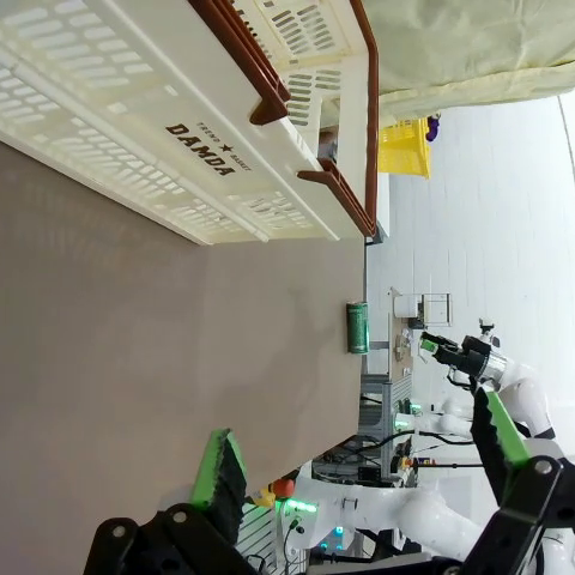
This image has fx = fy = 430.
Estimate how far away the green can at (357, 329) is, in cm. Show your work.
Physical span: about 13.6 cm
Endpoints: (357, 302), (358, 353)
Span in pixels = sqrt((358 - 357)^2 + (353 - 302)^2) = 51 px
Distance from the camera = focal length * physical span / span in pixels = 430 * 13.6 / 51 = 114.7 cm
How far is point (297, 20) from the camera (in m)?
0.422
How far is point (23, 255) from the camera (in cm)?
26.3
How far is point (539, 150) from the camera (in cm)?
403.6
